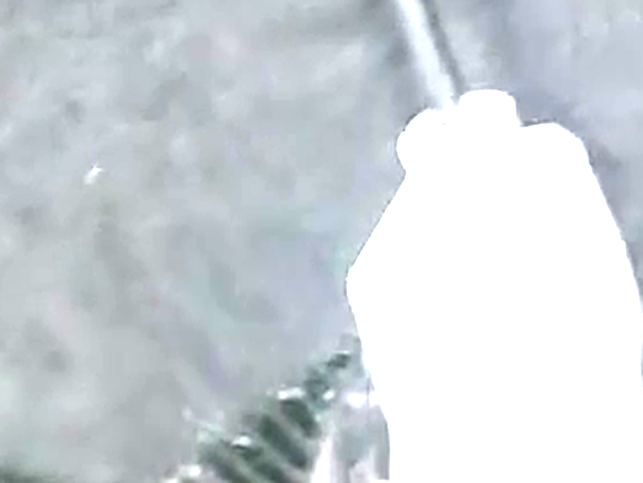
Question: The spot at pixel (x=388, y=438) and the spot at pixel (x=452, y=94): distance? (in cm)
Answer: 4.2 centimeters

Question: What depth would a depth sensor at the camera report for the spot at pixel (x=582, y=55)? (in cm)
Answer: It's about 11.1 centimeters away.

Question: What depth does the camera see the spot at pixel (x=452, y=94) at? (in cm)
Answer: It's roughly 11.3 centimeters from the lens.

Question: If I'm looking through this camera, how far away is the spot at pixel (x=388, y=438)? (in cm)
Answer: Around 12.4 centimeters.

